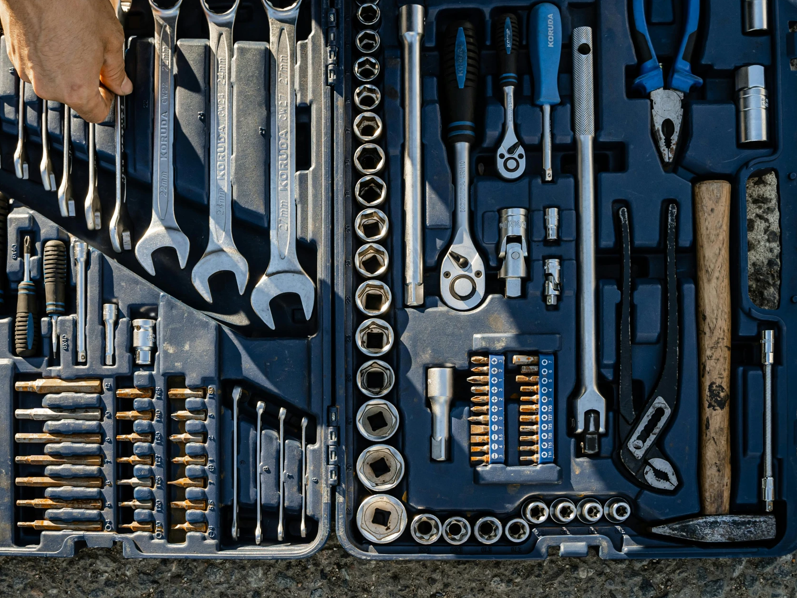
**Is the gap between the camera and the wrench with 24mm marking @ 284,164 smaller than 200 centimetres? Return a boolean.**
true

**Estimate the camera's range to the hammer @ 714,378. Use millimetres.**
794 millimetres

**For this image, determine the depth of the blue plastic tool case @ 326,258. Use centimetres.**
80.5 centimetres

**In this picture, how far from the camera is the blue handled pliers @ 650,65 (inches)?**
31.4 inches

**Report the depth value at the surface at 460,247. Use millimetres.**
806 millimetres

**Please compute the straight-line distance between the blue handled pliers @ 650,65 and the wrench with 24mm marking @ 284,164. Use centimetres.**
29.8 centimetres

